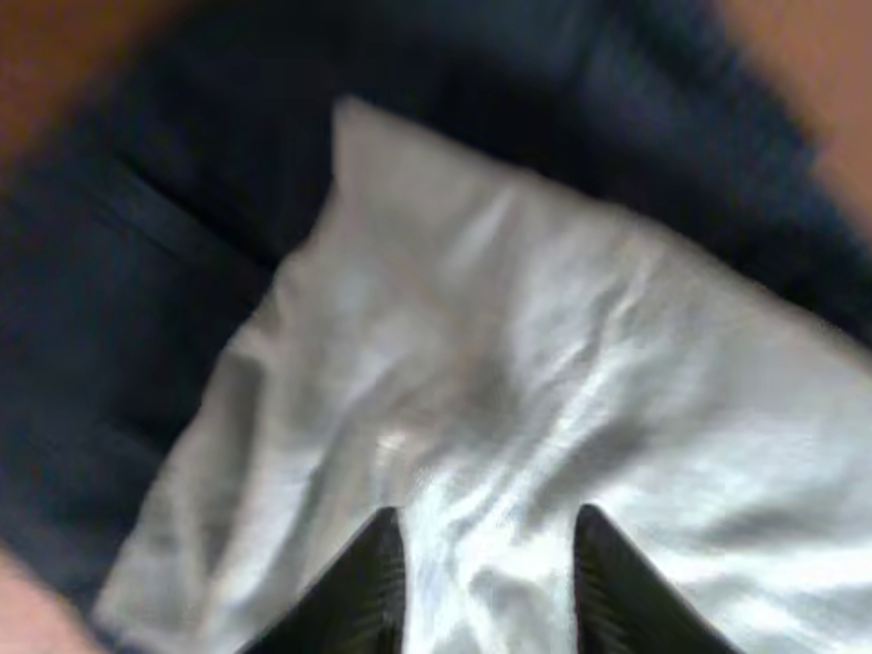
Is the target, the dark navy fabric garment at (79, 309), left or right of where the fingers are? Answer: Left
How far ahead, along the approach direction, is the cloth at (502, 362) from the gripper fingers? Round it. Answer: 10 cm
